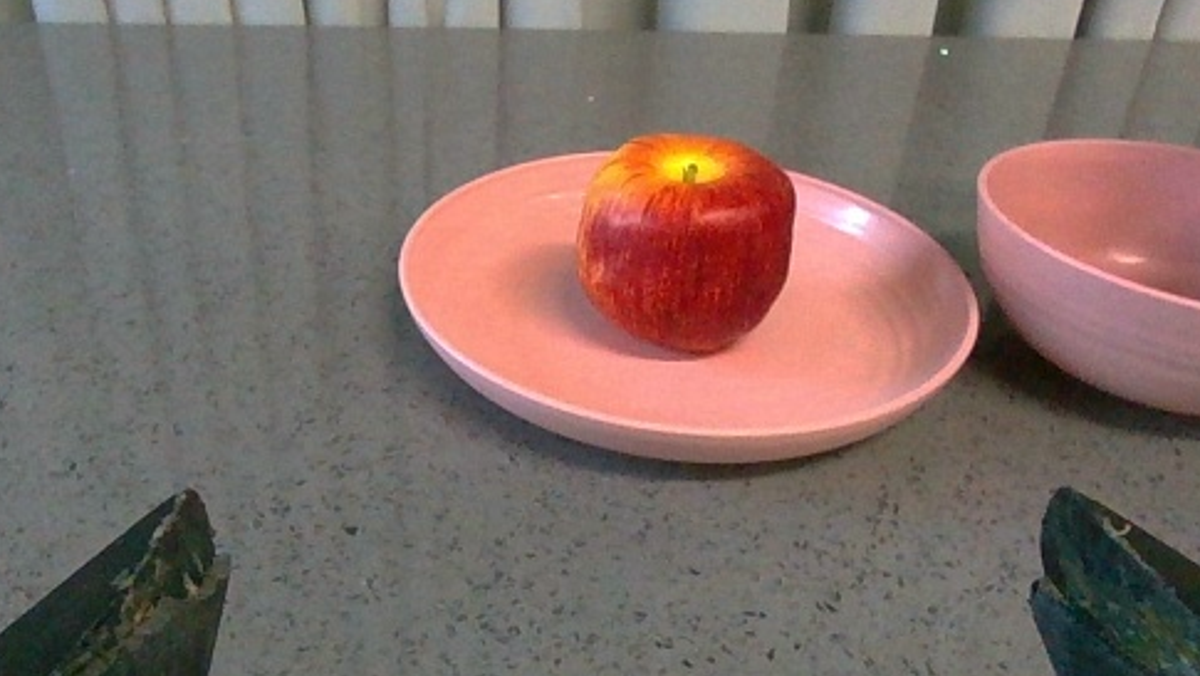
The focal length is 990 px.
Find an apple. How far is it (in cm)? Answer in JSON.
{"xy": [689, 241], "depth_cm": 29.7}
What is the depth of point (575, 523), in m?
0.269
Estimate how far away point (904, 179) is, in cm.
49.1
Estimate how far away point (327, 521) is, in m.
0.268
